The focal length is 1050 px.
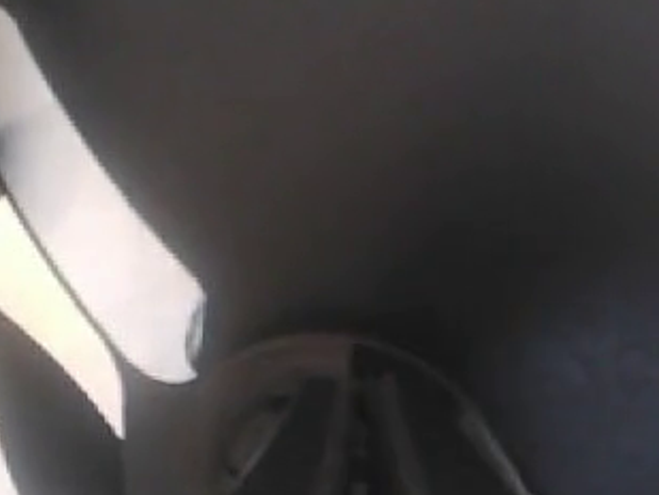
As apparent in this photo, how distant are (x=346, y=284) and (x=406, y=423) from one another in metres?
0.027

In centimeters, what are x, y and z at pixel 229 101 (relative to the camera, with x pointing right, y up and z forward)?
(-1.2, 1.7, 12.4)

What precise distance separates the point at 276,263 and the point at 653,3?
2.05 inches

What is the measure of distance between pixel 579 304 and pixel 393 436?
0.030m

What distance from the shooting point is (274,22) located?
0.121 m

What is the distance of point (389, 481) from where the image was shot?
9.5 centimetres

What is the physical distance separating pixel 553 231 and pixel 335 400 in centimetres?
3.1

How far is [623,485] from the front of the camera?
120 millimetres

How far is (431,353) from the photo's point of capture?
0.404ft

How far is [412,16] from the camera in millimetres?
117

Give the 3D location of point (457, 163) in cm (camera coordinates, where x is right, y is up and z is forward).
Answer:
(1.5, 1.0, 11.8)

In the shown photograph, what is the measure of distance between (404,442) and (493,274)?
2.9 centimetres

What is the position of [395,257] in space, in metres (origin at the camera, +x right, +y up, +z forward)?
(0.008, -0.001, 0.122)

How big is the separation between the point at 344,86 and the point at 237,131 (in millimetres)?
14

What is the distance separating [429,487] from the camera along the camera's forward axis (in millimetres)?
89

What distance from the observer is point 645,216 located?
0.114 m

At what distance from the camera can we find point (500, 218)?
0.387 feet

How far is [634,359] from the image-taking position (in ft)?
0.383
